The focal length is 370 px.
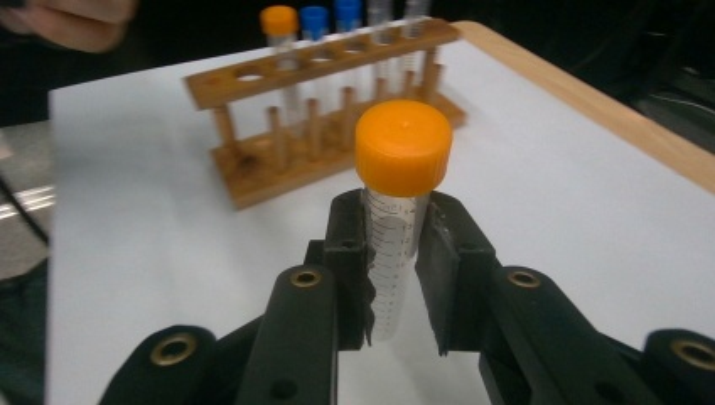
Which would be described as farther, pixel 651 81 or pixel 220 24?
pixel 651 81

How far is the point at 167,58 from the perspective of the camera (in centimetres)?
111.4

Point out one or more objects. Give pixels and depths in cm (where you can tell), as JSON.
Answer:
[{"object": "wooden rack", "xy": [326, 110]}, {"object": "orange-capped tube", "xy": [397, 210], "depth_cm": 7.4}]

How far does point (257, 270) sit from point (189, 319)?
0.051 meters

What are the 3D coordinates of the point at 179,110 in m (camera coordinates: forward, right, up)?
(0.382, -0.185, 0.096)

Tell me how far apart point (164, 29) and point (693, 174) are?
1.220m

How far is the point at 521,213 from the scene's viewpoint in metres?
0.298

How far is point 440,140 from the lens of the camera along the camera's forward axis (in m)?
0.061

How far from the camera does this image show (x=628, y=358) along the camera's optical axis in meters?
0.061

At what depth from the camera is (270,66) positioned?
27.9cm

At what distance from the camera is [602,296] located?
249mm

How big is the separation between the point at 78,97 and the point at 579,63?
1522 mm

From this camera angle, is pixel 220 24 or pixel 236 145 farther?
pixel 220 24

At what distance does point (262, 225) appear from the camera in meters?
0.283

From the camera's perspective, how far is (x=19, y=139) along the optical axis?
1289mm

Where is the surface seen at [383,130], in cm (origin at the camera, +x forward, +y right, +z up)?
(6.2, 0.5, 1.2)

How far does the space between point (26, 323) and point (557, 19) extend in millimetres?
1613

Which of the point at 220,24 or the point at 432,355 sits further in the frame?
the point at 220,24
